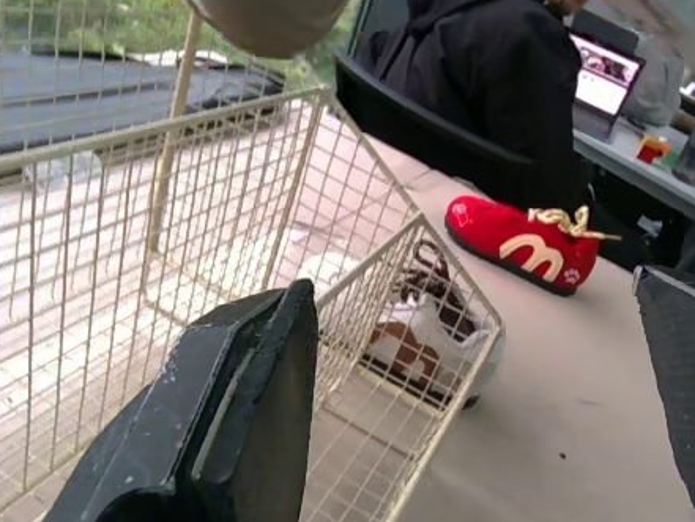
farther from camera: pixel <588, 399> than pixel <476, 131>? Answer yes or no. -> No.
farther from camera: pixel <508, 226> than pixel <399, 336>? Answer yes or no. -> Yes.
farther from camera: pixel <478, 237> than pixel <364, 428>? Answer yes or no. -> Yes.
